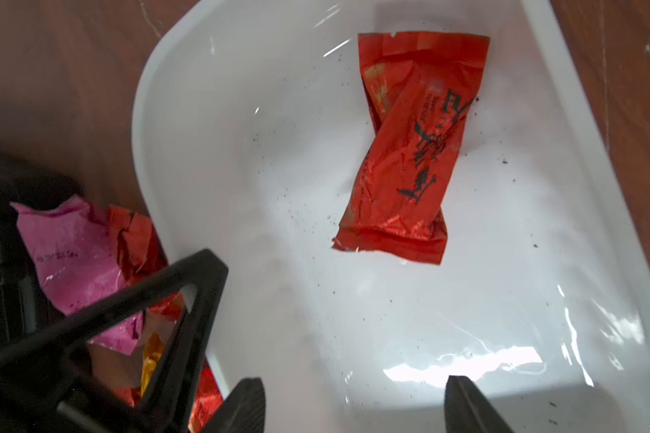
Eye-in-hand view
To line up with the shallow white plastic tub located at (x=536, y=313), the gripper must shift right.
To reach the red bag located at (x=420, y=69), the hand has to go right.
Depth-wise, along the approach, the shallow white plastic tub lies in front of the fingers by 6.2 cm.
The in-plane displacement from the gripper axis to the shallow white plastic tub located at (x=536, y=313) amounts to 8.6 cm to the right and 2.7 cm down.
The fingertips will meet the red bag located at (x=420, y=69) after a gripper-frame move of 2.4 cm to the right, 7.5 cm up and 8.3 cm forward.
